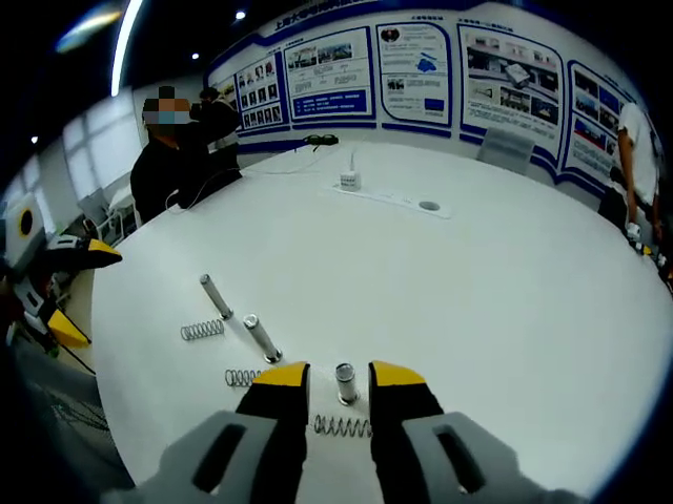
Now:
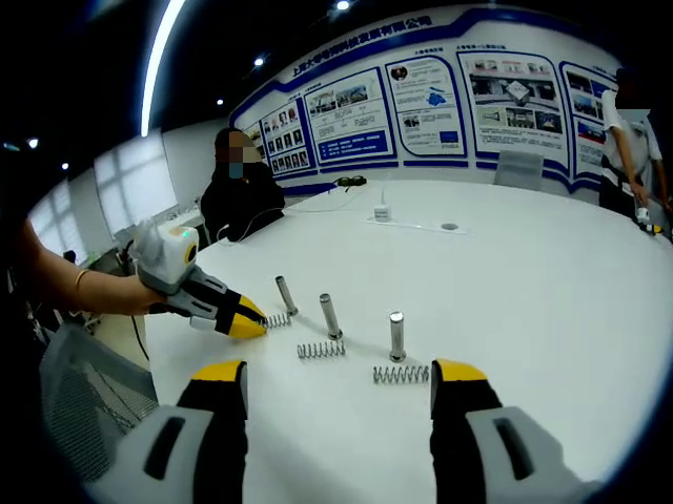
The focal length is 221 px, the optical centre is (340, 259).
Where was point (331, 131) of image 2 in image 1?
[308, 87]
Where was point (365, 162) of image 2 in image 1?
[341, 120]
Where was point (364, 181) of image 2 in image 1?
[335, 140]
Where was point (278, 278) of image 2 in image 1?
[203, 278]
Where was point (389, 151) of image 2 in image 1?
[368, 112]
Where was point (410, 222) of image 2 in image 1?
[382, 194]
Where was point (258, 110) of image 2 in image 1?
[234, 64]
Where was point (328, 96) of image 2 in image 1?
[310, 51]
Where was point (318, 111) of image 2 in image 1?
[296, 66]
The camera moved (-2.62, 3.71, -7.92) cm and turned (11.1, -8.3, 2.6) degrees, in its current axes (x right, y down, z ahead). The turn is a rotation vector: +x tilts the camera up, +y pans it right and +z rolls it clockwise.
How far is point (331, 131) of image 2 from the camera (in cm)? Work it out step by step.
Match in image 1: (308, 87)
Lens distortion: too large to triangulate
Depth ≈ 245.3 cm
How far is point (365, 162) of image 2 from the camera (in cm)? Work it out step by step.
Match in image 1: (341, 120)
Lens distortion: too large to triangulate
Depth ≈ 242.3 cm
